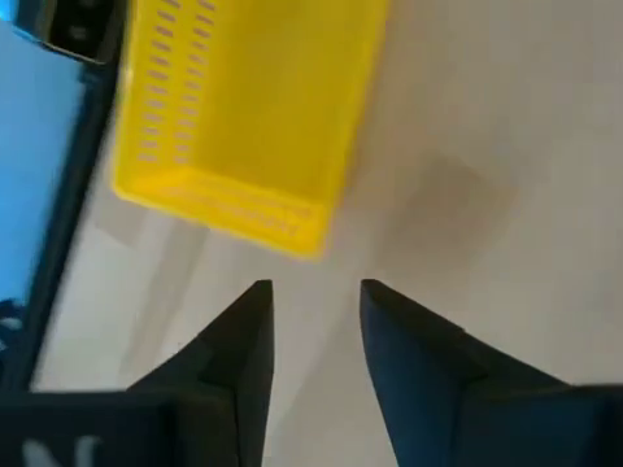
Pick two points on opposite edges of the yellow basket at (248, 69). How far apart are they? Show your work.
True span ~ 12.0 cm
Edge pixels: (123, 73), (353, 130)
Apparent span = sqrt((353 - 123)**2 + (130 - 73)**2) = 237 px
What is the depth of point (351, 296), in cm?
24.2
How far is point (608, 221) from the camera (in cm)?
19.3
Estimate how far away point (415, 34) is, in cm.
21.2
